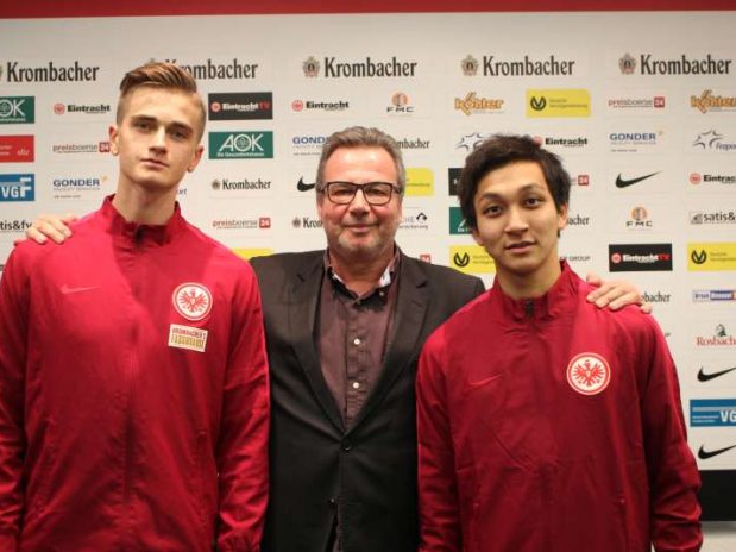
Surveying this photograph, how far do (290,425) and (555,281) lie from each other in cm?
80

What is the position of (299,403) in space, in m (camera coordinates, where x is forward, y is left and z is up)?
(1.83, 0.19, -0.35)

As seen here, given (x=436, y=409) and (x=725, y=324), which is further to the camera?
(x=725, y=324)

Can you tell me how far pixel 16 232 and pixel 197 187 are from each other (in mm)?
852

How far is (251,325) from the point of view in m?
1.76

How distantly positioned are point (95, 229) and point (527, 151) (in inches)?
44.5

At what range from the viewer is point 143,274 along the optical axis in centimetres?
166

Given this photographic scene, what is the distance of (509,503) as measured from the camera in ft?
5.24

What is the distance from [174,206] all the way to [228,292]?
28 cm

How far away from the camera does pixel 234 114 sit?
3.06m

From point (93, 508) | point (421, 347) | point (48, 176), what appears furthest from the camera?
point (48, 176)

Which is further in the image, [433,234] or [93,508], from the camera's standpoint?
[433,234]

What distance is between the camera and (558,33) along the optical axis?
3136mm

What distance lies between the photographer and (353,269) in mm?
2000

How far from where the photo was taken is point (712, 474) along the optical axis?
10.0 ft

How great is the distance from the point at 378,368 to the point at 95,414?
0.74 m

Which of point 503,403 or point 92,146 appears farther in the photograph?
point 92,146

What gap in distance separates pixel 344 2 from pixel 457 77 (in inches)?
24.6

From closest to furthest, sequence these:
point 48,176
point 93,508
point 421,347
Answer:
1. point 93,508
2. point 421,347
3. point 48,176

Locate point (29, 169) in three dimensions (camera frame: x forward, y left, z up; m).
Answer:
(3.05, 1.55, 0.49)

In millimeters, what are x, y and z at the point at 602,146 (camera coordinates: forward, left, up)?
(3113, -1077, 594)

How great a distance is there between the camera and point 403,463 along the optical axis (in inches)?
72.1

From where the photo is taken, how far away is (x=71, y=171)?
3.05 metres
